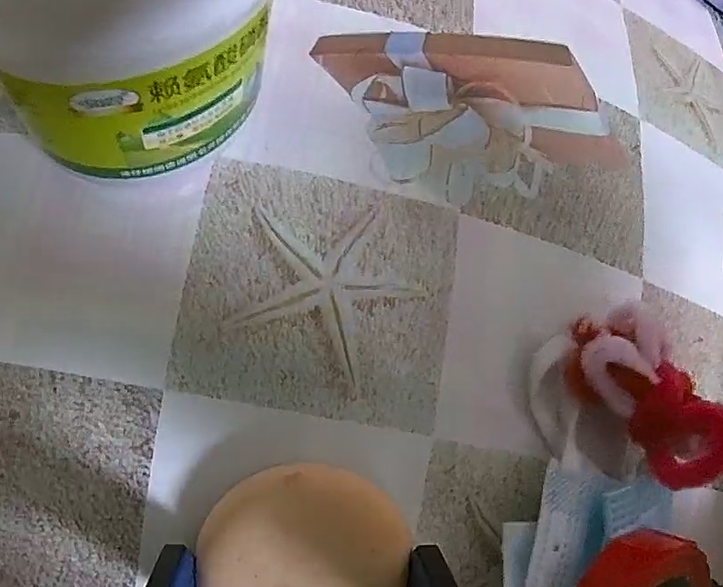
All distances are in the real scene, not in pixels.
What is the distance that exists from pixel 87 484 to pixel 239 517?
0.129 feet

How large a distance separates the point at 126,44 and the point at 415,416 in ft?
0.343

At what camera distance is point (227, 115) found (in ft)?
0.365

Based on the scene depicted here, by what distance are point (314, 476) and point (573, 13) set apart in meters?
0.190

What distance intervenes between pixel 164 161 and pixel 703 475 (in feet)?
0.479

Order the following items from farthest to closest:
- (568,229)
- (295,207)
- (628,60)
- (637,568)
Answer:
(628,60) > (568,229) > (295,207) > (637,568)

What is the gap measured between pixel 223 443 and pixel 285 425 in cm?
1.5

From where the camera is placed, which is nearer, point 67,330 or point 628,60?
point 67,330

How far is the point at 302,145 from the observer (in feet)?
0.470

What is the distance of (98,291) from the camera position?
0.122 m

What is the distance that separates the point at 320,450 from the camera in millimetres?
127

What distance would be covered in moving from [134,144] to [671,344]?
6.42 inches

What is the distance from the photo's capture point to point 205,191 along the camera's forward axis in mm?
134

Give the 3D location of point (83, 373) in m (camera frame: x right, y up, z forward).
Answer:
(-0.065, -0.017, 0.117)

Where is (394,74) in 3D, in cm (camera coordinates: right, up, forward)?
(1.1, 6.6, 15.6)

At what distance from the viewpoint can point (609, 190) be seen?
16.7cm

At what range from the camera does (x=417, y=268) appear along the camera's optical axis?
143 millimetres

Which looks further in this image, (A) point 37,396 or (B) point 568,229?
(B) point 568,229

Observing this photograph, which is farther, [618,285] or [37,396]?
[618,285]

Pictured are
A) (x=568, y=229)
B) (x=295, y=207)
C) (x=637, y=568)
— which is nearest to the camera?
(x=637, y=568)

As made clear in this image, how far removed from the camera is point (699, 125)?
0.190m

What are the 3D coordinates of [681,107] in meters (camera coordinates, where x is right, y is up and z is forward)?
(0.129, 0.081, 0.189)

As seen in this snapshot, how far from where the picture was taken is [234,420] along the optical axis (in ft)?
0.406
